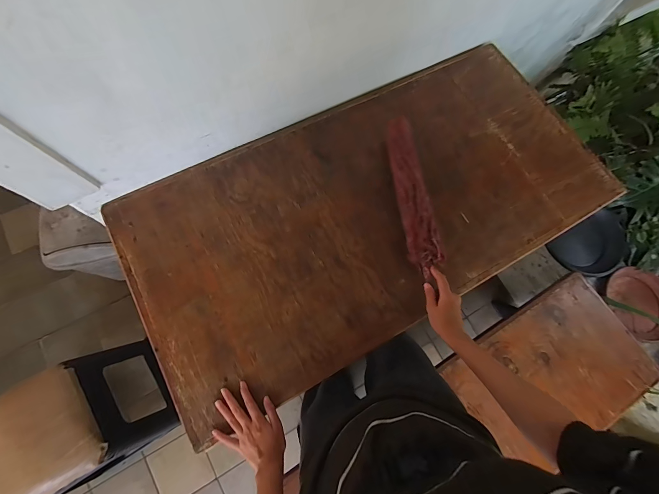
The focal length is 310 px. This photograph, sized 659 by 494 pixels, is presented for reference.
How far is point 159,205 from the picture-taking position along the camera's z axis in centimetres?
69.0

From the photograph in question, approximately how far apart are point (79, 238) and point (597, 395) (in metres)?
1.60

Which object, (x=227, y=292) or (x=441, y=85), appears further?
(x=441, y=85)

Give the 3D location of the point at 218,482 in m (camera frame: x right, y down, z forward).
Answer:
(-0.423, 0.895, 1.167)

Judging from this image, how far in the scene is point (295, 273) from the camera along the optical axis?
2.169 feet

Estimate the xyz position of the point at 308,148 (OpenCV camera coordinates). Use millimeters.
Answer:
(-51, -242, 758)

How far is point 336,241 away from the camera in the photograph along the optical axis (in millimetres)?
689

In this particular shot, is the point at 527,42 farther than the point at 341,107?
Yes

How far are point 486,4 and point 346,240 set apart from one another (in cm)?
75.9

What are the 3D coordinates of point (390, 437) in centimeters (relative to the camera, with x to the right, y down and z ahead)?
(7.7, 24.0, 38.7)

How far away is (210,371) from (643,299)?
146.7 centimetres

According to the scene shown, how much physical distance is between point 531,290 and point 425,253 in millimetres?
1012

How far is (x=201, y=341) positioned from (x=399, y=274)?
1.403 ft

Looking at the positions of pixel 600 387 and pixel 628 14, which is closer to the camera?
pixel 600 387

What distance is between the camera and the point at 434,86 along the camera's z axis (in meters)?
0.82

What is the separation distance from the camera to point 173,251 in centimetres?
66.0

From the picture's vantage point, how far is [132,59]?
0.46m

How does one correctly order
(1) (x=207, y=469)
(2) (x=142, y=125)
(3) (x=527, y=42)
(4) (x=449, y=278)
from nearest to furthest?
(2) (x=142, y=125) → (4) (x=449, y=278) → (3) (x=527, y=42) → (1) (x=207, y=469)

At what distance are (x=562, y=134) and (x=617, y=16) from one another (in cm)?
86.7

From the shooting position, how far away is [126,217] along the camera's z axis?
67.2 centimetres

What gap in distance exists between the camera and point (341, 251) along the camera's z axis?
2.235 feet

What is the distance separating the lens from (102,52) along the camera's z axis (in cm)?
42.9

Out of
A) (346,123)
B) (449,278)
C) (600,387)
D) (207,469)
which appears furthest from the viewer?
(207,469)
